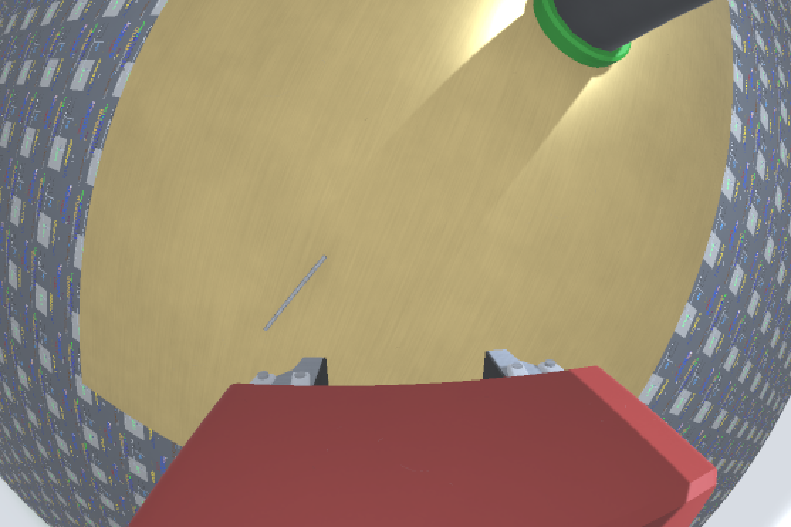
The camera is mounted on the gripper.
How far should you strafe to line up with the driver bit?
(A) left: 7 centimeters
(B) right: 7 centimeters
A
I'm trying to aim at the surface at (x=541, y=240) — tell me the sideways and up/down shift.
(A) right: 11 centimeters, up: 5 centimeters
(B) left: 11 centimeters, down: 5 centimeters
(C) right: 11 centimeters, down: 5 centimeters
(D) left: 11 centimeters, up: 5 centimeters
A
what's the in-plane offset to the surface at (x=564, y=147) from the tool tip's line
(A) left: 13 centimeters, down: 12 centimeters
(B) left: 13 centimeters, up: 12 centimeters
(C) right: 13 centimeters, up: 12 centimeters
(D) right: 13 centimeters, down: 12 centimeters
C
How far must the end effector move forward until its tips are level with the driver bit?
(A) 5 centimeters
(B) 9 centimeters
B
